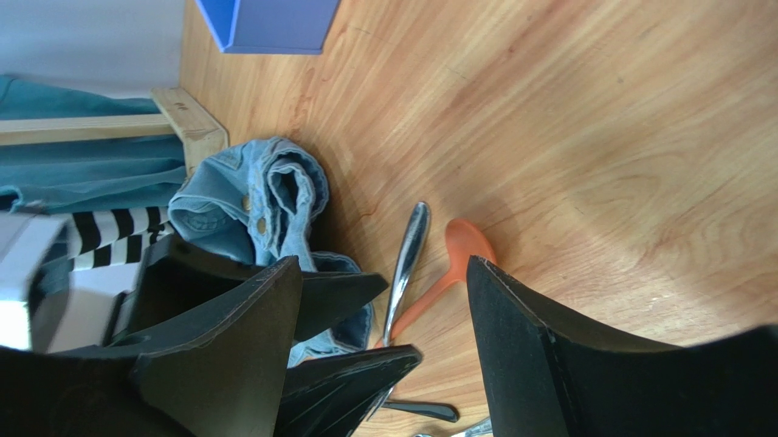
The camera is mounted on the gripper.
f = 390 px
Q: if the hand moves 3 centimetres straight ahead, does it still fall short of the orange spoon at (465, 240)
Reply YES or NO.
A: YES
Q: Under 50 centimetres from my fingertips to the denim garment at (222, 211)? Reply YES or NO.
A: YES
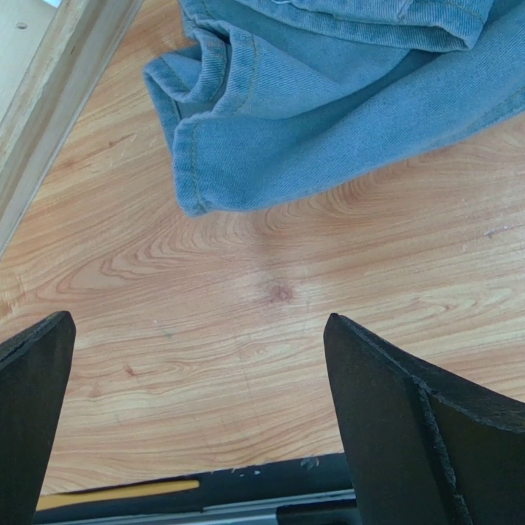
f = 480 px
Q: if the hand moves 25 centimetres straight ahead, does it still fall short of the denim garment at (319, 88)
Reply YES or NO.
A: NO
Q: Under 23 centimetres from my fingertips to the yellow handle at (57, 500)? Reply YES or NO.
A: NO
